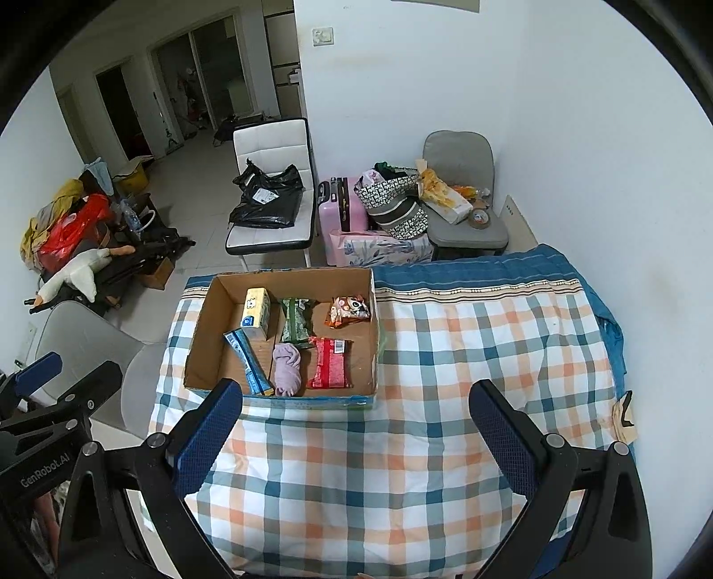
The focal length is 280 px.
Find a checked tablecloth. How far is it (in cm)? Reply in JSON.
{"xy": [446, 356], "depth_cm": 52.8}
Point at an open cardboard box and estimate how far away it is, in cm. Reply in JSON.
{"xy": [201, 330], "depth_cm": 47.5}
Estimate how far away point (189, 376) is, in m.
0.42
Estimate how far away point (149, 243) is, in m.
1.54
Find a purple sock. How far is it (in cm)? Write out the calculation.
Location: (286, 370)
Opposite edges: (272, 369), (300, 369)
Apparent size = 300 - 272 = 28 px
True size ~ 5.2 cm
Depth = focal length * true size / apparent size = 280 * 5.2 / 28 = 52.0 cm
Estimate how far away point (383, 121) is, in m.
1.10
